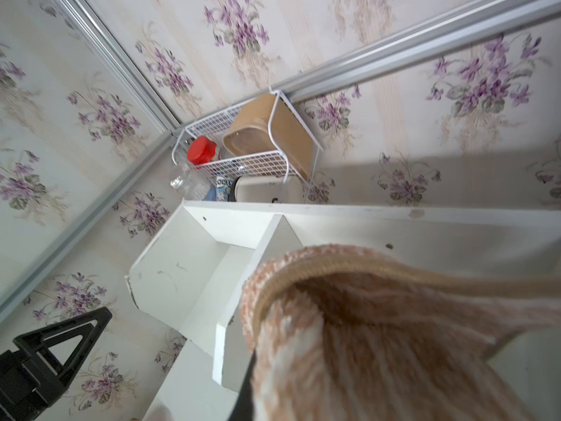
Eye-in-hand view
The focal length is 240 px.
Q1. From where this photo was taken, how far away is the spot at (331, 117), in mm? A rough figure will do.
A1. 461 millimeters.

Q2. Is the spot at (223, 39) less than 190 millimeters away from where the picture was taken?
A2. No.

Q3. Tell me: the spot at (226, 242) or the spot at (67, 35), which is nearer the camera?
A3. The spot at (226, 242).

